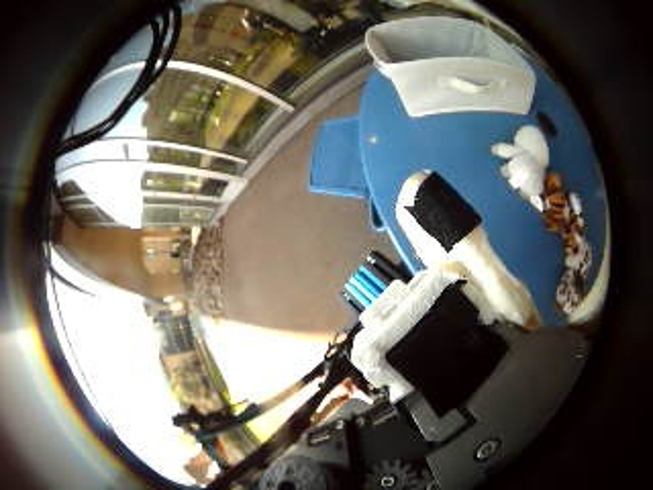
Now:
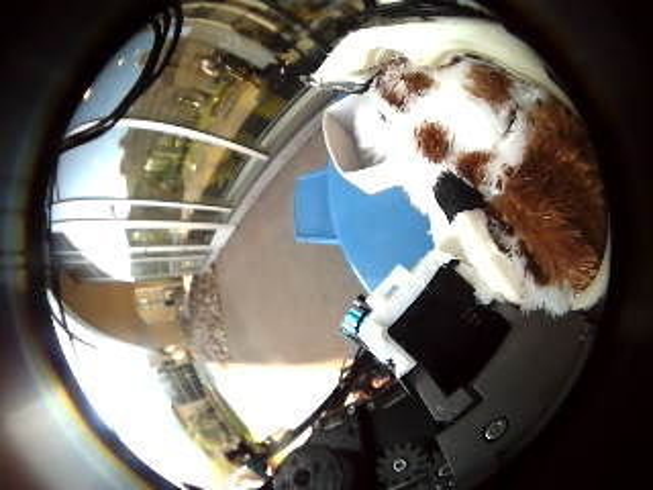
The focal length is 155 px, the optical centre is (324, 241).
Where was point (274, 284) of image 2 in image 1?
[278, 244]
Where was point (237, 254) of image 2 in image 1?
[247, 209]
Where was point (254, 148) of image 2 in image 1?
[284, 98]
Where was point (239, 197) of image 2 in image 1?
[258, 148]
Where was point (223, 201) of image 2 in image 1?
[242, 151]
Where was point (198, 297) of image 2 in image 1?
[203, 250]
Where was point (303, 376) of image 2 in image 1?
[289, 344]
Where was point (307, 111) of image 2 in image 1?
[341, 70]
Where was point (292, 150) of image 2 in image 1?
[320, 105]
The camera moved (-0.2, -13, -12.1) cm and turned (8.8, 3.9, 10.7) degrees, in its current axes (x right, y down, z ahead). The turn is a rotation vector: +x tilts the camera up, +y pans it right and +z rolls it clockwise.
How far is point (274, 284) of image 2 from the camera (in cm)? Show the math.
Match in image 1: (278, 244)
Lens distortion: small
Corrected for the turn = (278, 244) rotated by (-8.8, -3.9, -10.7) degrees = (269, 278)
Shift in y = 278 - 284 = -6 px, too small to triangulate
Depth ≈ 190.7 cm
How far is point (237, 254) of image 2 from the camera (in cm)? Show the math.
Match in image 1: (247, 209)
Lens distortion: too large to triangulate
Depth ≈ 252.7 cm
